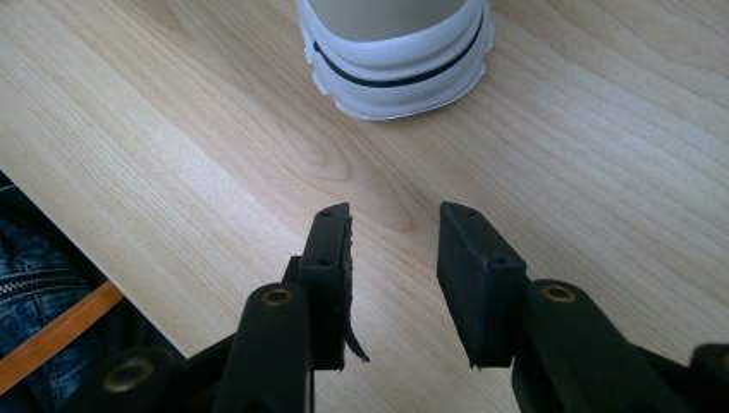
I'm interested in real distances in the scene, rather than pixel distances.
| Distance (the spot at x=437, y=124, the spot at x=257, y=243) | 101 millimeters |
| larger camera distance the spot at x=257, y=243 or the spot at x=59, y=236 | The spot at x=59, y=236 |
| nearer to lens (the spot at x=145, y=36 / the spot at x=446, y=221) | The spot at x=446, y=221 |
